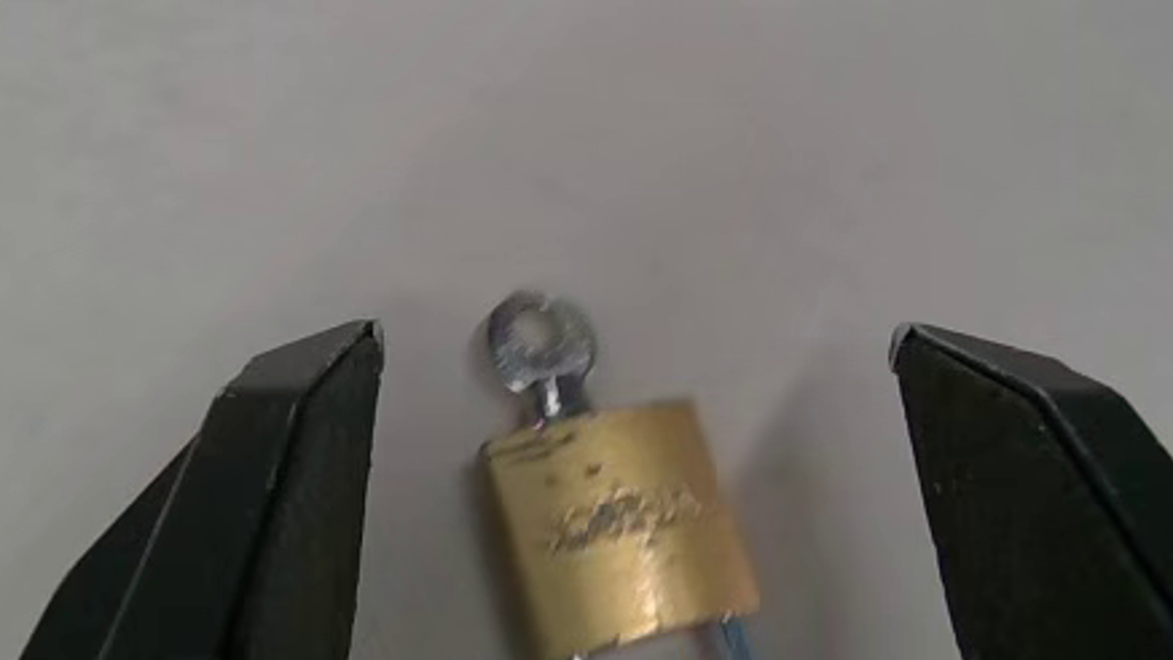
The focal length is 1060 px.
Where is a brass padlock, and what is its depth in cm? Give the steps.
Position in the image: (618, 524)
Opposite edges: (522, 588), (737, 530)
Apparent size = √((737 − 522)² + (588 − 530)²) = 223 px
Real size ≈ 2.3 cm
Distance = focal length × real size ÷ apparent size = 1060 × 2.3 ÷ 223 = 10.9 cm
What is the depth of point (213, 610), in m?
0.062
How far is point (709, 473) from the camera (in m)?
0.110
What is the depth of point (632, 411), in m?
0.107
